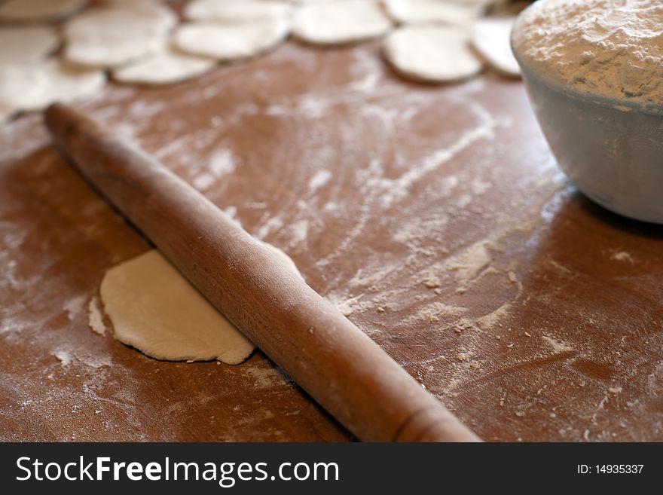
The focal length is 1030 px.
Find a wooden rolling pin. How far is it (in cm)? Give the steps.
Position in the image: (258, 291)
Edge pixels: (47, 110), (475, 438)
Span in the image = sqrt((475 - 47)^2 + (438 - 110)^2) = 539 px
True span ≈ 29.0 cm
Depth = focal length * true span / span in the image = 1030 * 29.0 / 539 = 55.4 cm
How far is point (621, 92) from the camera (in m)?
0.552
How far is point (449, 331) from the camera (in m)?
0.576
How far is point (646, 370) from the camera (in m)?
0.543
